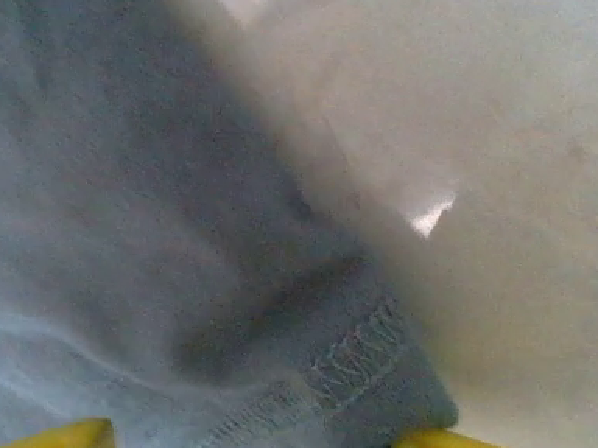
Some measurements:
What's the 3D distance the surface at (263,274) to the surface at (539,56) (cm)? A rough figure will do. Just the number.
4
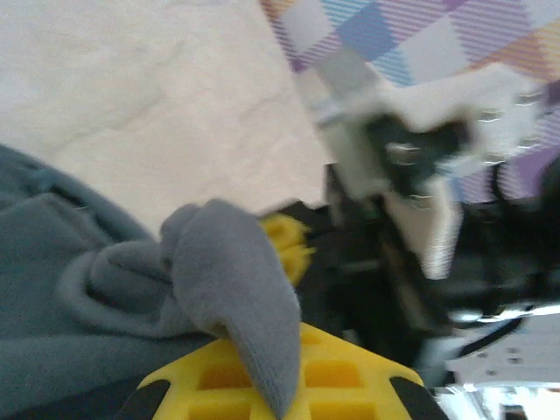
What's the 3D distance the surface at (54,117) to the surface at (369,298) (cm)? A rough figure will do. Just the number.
31
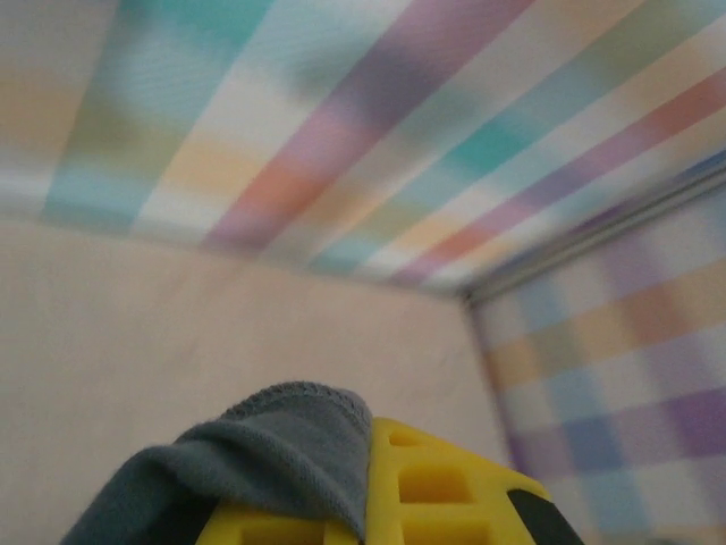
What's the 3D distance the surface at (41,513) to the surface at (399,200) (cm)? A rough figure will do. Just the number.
49
